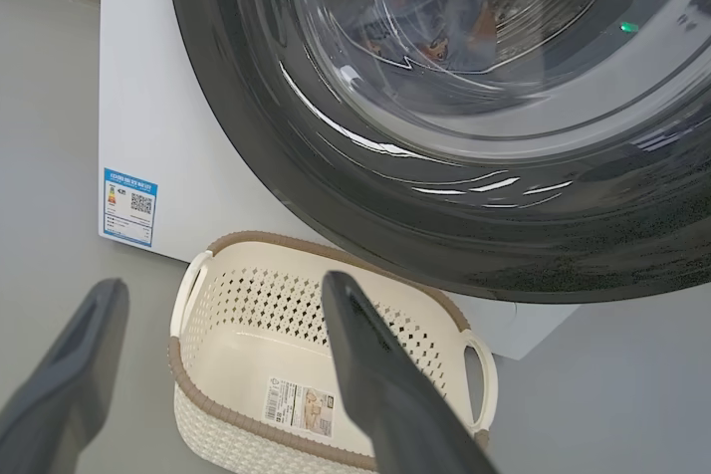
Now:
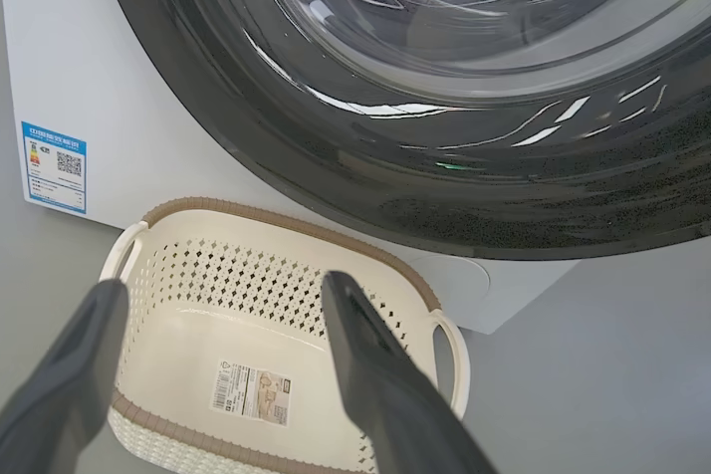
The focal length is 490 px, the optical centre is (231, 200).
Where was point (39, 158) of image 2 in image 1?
[116, 199]
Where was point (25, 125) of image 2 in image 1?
[106, 171]
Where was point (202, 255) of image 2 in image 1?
[254, 282]
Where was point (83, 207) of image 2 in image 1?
[149, 241]
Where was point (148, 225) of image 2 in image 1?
[213, 254]
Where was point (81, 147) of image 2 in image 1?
[153, 189]
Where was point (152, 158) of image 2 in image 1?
[213, 197]
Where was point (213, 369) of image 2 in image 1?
[264, 385]
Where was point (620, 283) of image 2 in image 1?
[650, 319]
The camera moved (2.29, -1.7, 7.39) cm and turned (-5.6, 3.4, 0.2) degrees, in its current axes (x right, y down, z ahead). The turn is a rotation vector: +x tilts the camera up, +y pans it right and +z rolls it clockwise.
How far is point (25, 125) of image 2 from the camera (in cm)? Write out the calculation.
Same point in image 1: (106, 171)
Lens distortion: small
With the camera's turn undone = (106, 171) rotated by (5.6, -3.4, -0.2) degrees = (73, 122)
Disparity in x = 73 - 25 = 48 px
Pixels from centre = 73 - 231 = -158 px
Depth = (focal length * move right - pixels from centre * move ahead) / disparity = (490 * 2.29 - (-158) * 7.39) / 48 = (1122.1 - (-1167.62)) / 48 = 2289.72 / 48 = 47.7 cm
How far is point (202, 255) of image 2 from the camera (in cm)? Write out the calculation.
Same point in image 1: (254, 282)
Lens distortion: small
With the camera's turn undone = (254, 282) rotated by (5.6, -3.4, -0.2) degrees = (225, 233)
Disparity in x = 225 - 202 = 23 px
Pixels from centre = 225 - 231 = -6 px
Depth = (focal length * move right - pixels from centre * move ahead) / disparity = (490 * 2.29 - (-6) * 7.39) / 23 = (1122.1 - (-44.34)) / 23 = 1166.44 / 23 = 50.7 cm
